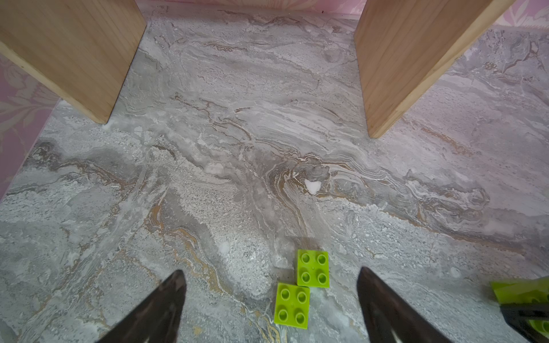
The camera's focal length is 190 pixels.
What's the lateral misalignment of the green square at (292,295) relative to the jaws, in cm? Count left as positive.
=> -2.0
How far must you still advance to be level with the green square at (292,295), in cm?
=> 5.3
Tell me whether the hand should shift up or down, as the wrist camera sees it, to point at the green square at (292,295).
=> down
